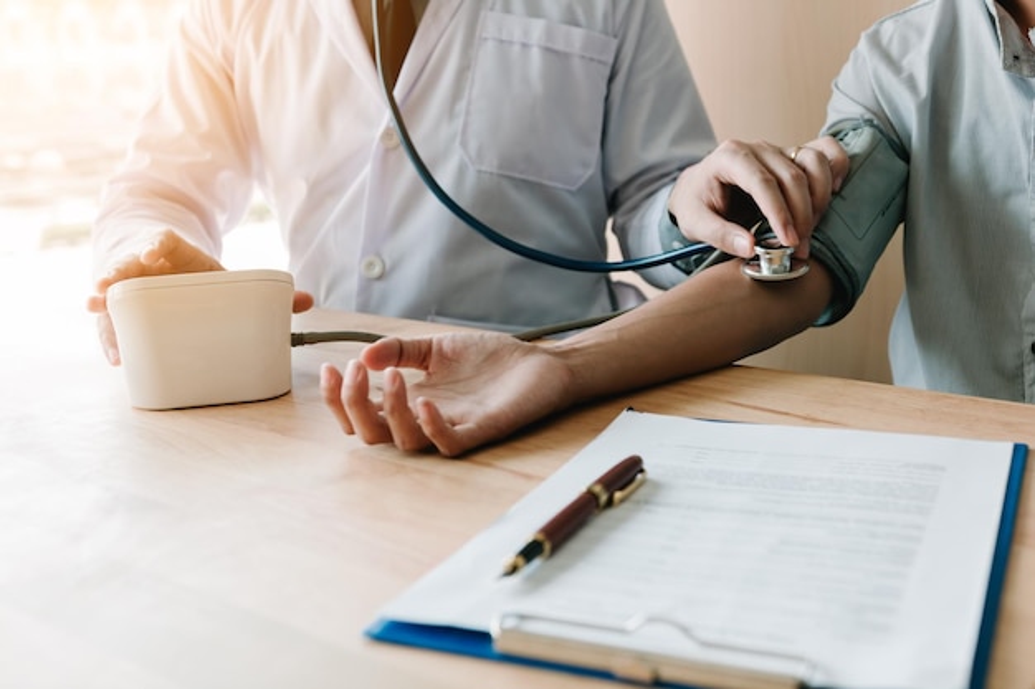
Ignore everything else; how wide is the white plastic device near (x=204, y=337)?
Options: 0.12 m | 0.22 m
0.12 m
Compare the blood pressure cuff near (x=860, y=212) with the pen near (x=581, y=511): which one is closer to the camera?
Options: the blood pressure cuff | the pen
the pen
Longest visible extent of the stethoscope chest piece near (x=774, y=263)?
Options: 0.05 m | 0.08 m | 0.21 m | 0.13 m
0.05 m
